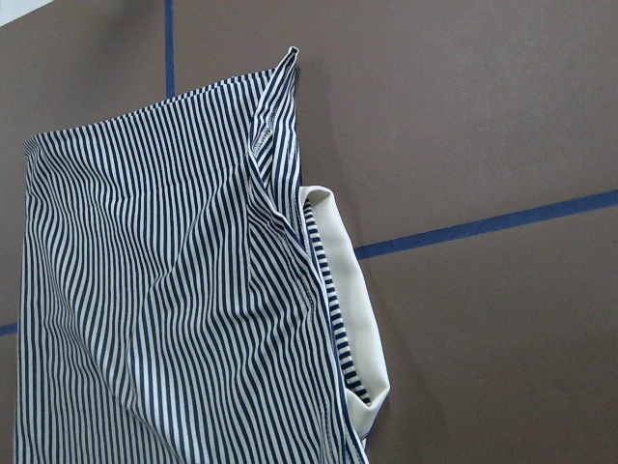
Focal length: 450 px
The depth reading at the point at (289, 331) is 33cm.
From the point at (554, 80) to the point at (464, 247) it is 14cm.
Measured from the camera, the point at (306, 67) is 40cm away.
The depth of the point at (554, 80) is 32cm.
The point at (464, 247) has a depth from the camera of 31cm.
